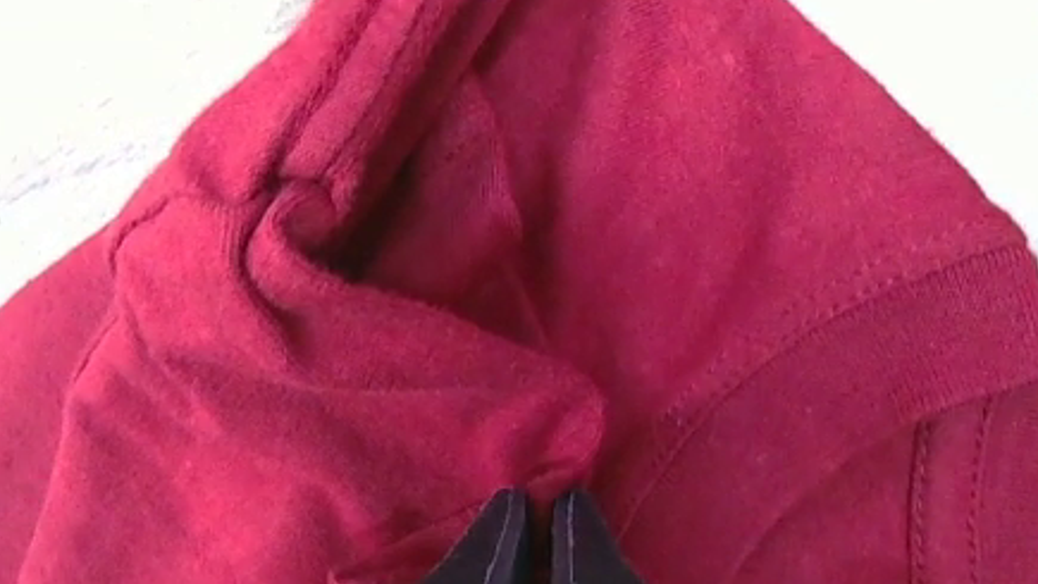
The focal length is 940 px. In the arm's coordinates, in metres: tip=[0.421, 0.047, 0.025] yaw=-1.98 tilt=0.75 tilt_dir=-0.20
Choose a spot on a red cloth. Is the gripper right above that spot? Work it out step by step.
Red cloth: at (554, 215)
Going straight down, the gripper lands at: (555, 496)
Gap right in the picture ≈ 0.002 m
Gap up in the picture ≈ 0.046 m
Picture right, in the arm's axes = (cos(yaw), sin(yaw)) = (cos(-1.98), sin(-1.98)) = (-0.398, -0.917)
Picture up, in the arm's axes = (-sin(yaw), cos(yaw)) = (0.917, -0.398)
Move = gap right × picture right + gap up × picture up = 0.002 × (-0.398, -0.917) + 0.046 × (0.917, -0.398) = (0.041, -0.020) m
New position = tip + move = (0.421, 0.047) + (0.041, -0.020) = (0.462, 0.027) m
Distance to move = √(0.041² + (-0.020)²) = 0.046 m
Lined up (within 0.02 m)? 0.046 ≥ 0.02, so no
